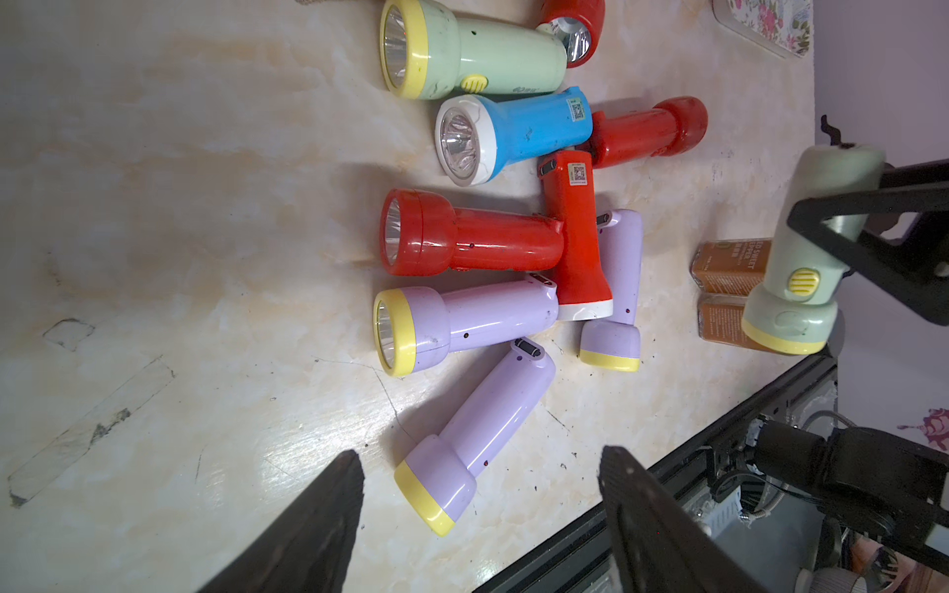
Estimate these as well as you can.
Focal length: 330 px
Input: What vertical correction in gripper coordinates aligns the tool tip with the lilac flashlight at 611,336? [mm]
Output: 62 down
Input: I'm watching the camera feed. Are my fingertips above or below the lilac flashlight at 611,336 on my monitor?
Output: below
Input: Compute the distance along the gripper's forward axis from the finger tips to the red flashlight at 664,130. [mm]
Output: 239
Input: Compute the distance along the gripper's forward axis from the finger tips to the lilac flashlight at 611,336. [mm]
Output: 149
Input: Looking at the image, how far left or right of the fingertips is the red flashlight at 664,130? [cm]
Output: 15.5 right
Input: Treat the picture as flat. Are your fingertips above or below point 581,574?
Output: above
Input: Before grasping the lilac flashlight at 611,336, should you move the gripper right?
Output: yes
